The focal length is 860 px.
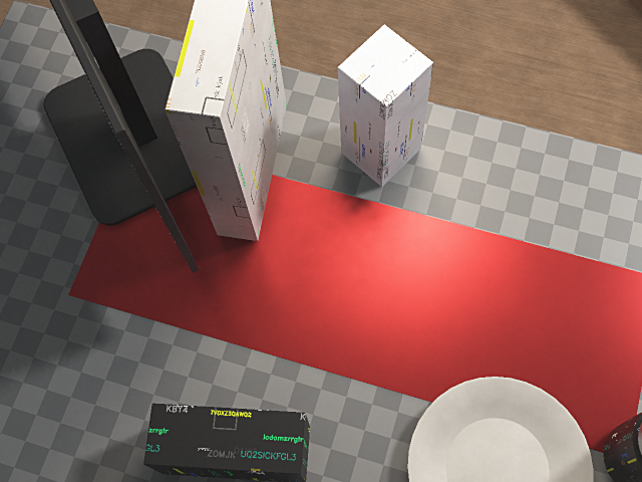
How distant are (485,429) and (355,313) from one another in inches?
7.88

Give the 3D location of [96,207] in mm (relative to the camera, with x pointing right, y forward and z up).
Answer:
(-282, 1083, 42)

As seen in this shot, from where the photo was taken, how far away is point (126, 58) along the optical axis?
1.16 metres

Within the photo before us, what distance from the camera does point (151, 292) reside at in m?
1.05

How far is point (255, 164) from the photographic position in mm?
978

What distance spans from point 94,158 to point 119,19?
111.5 centimetres

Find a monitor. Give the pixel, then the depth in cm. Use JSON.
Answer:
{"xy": [95, 137], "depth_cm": 112.0}

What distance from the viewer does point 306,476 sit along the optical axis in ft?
3.16

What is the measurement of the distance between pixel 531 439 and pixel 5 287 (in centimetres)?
65.3

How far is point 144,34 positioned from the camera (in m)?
1.19

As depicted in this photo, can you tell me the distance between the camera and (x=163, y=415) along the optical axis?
0.90 meters

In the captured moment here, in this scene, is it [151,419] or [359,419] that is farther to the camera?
[359,419]

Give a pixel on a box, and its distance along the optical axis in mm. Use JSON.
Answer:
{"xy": [230, 109], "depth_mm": 815}

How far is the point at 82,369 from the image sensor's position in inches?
40.19

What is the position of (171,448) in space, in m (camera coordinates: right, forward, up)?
(-0.155, 0.890, -0.214)

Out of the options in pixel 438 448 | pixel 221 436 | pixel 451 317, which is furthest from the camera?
pixel 451 317

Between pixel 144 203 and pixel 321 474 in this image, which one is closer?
pixel 321 474

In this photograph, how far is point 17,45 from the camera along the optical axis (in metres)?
1.19

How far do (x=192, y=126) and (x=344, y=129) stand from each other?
27.9 cm
